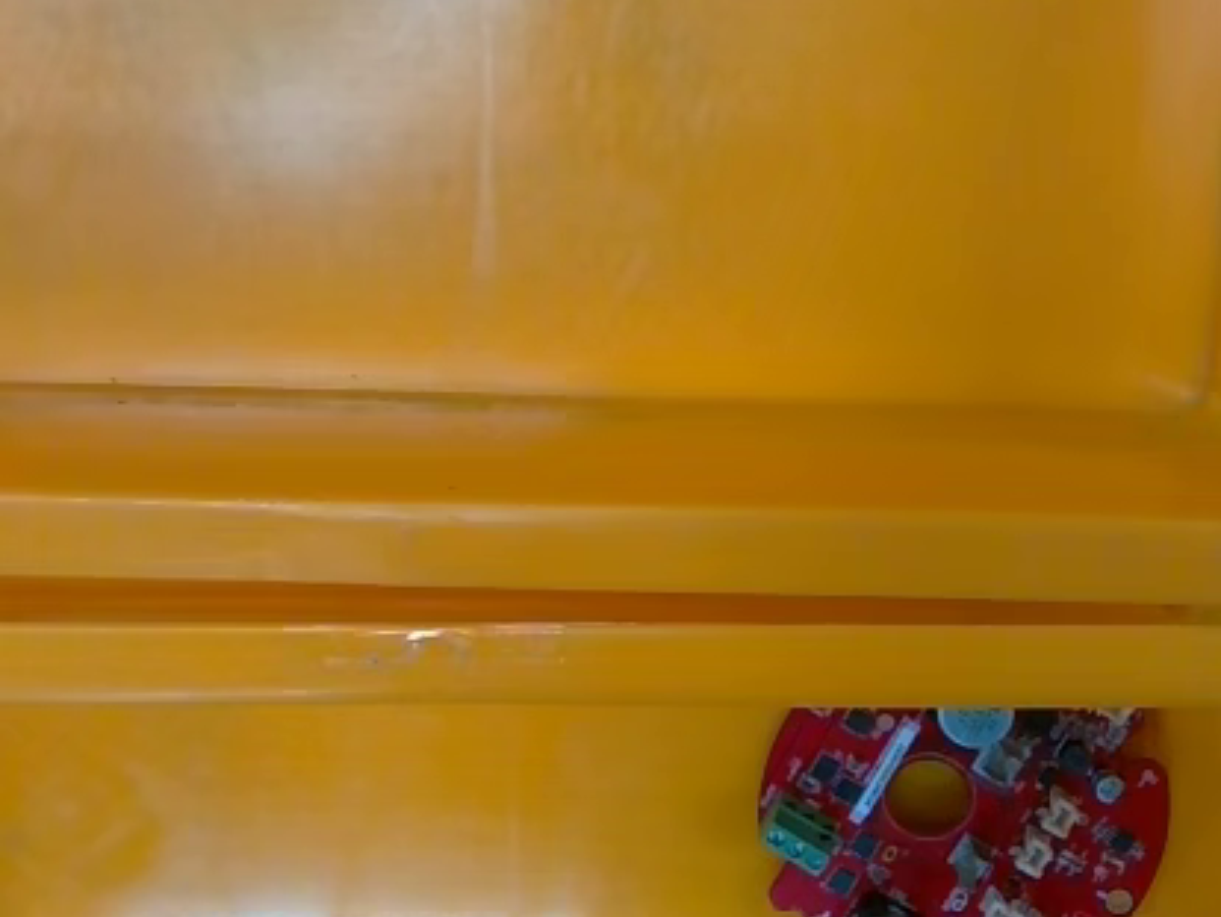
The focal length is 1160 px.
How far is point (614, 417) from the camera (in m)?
0.24
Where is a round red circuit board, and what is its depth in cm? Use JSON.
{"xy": [1045, 844], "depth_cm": 25.9}
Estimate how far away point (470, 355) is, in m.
0.24
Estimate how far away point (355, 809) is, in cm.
27.3
